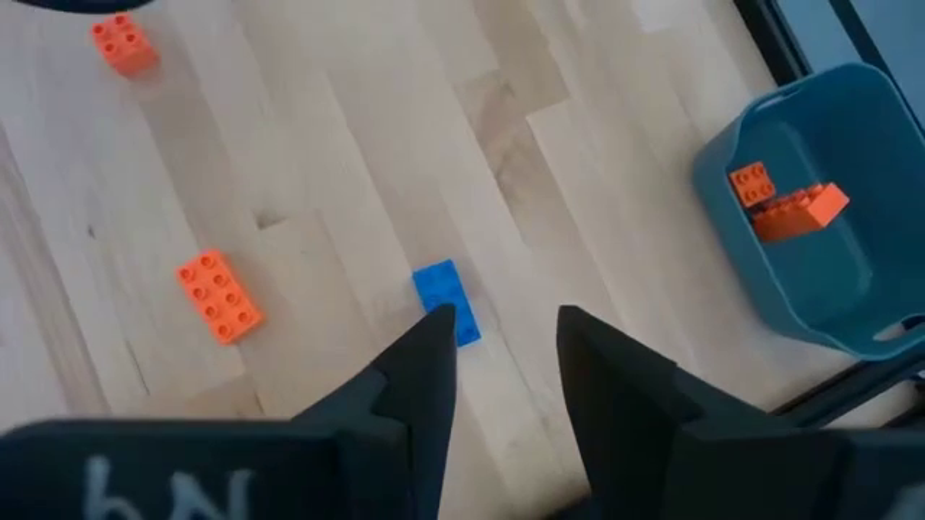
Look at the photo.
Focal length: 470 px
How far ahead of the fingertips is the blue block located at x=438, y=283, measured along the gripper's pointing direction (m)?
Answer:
0.231 m
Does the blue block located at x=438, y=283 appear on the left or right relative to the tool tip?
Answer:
left
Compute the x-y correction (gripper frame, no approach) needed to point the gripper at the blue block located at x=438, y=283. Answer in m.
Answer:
left: 0.026 m, down: 0.085 m
